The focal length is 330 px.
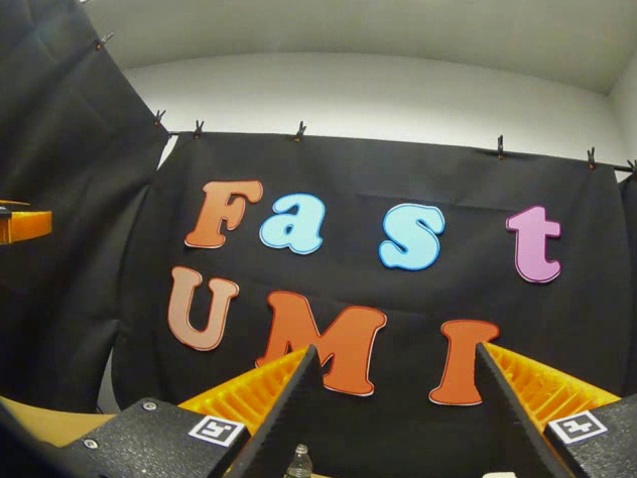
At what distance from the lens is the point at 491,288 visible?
2.388ft

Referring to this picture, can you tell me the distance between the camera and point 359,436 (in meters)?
0.709

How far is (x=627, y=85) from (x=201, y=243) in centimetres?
278.2

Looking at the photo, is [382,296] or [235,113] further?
[235,113]

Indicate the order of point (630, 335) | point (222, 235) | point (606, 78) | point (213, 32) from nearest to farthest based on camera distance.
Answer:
point (630, 335) → point (222, 235) → point (606, 78) → point (213, 32)

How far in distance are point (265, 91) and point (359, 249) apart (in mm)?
1759

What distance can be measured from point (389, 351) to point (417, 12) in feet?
7.133

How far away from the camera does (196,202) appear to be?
42.47 inches

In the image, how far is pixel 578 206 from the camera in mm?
720

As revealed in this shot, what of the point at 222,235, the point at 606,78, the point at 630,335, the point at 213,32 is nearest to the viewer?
the point at 630,335

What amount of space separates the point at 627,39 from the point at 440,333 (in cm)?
245.2

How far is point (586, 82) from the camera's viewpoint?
4.953 feet

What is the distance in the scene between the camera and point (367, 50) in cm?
200.7

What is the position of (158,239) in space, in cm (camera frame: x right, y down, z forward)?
(-58.2, 1.7, 105.8)

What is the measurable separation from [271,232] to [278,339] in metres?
0.344

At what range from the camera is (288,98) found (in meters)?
1.967

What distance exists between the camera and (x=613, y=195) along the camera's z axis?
0.673 metres

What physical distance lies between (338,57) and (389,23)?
0.494 meters

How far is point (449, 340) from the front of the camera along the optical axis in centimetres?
72.3

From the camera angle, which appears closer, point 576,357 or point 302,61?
point 576,357

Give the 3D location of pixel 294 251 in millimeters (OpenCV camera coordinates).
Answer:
(-67, 41, 901)

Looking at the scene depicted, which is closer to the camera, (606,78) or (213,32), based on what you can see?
(606,78)

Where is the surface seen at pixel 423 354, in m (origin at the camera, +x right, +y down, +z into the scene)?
(0.247, 0.337, 0.731)
